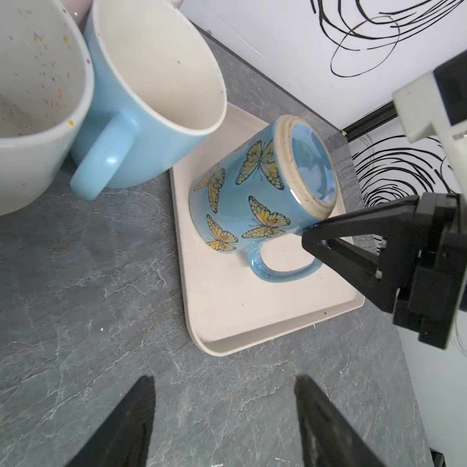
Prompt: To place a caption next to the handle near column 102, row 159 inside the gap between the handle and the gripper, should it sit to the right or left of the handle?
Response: right

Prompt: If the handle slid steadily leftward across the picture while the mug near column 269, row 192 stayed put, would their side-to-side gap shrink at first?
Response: no

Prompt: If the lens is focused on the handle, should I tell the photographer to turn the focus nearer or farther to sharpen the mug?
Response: farther

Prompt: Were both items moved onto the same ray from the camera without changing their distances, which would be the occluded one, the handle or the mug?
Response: the mug

